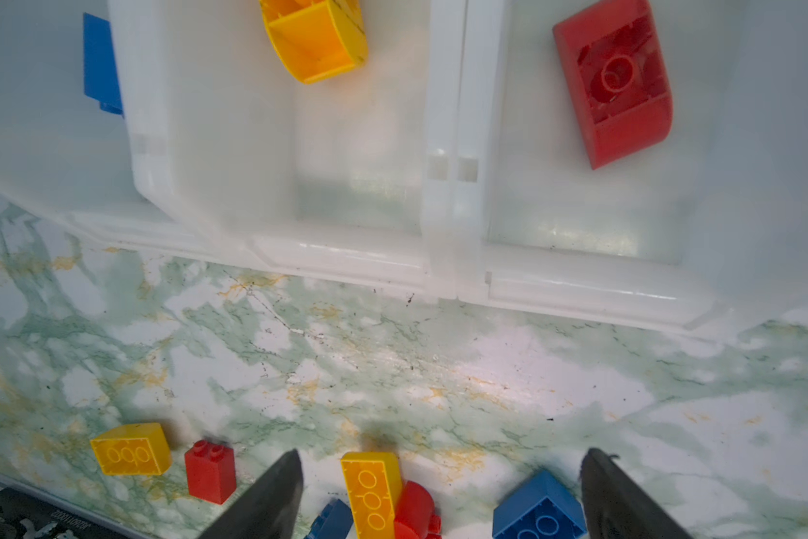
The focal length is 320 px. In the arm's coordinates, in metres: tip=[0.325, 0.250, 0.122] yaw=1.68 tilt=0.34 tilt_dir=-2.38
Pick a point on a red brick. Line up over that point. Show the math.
Red brick: at (613, 80)
Spot straight below the gripper: (472, 333)
Offset right in the image: about 0.059 m
Offset up in the image: about 0.120 m
Image right, in the arm's axes = (cos(yaw), sin(yaw)) = (cos(1.68), sin(1.68)) = (-0.109, 0.994)
Image up, in the arm's axes = (-sin(yaw), cos(yaw)) = (-0.994, -0.109)
Move = offset right * image right + offset up * image up = 0.059 * (-0.109, 0.994) + 0.120 * (-0.994, -0.109) = (-0.126, 0.046) m
Goal = tip + move = (0.325, 0.250) + (-0.126, 0.046) = (0.199, 0.296) m
Distance to move = sqrt((-0.126)^2 + 0.046^2) = 0.134 m
Lined up to begin with (within 0.02 m)? 0.134 >= 0.02, so no
